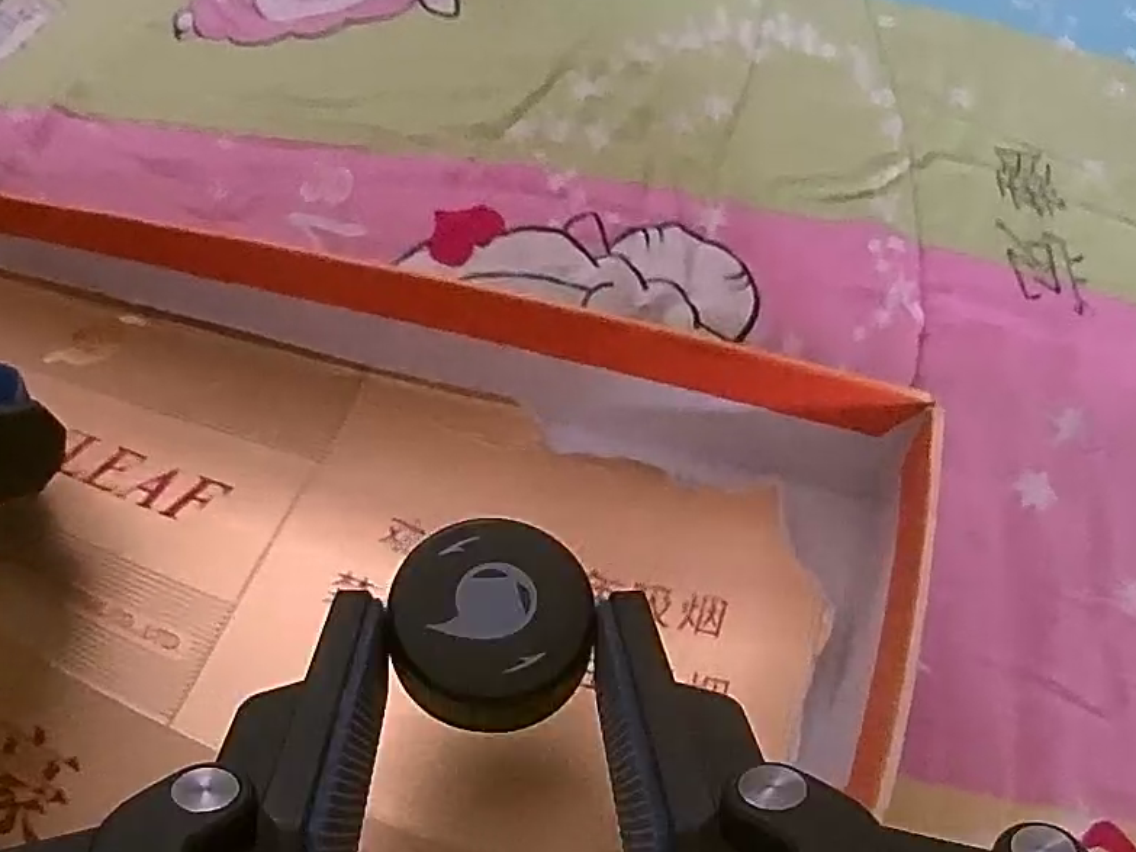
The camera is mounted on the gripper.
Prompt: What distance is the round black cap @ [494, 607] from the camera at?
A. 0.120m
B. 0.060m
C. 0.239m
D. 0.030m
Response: A.

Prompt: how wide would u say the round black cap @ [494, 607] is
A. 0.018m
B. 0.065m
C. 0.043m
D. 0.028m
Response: D.

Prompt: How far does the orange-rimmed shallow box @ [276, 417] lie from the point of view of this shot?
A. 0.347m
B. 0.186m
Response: B.

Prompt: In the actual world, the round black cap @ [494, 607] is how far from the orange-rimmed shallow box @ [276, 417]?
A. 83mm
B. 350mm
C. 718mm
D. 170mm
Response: A.

